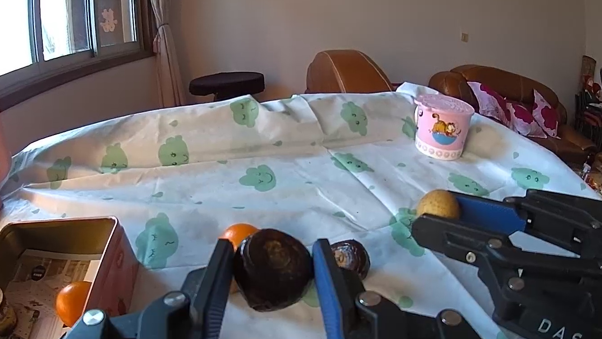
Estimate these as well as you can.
Query: What's the actual width across the dark brown round fruit seen at column 271, row 264? Use cm.
Result: 3.3
Query: So how far away from us is the dark brown round fruit seen at column 271, row 264 in this picture? Use cm.
Result: 10.9
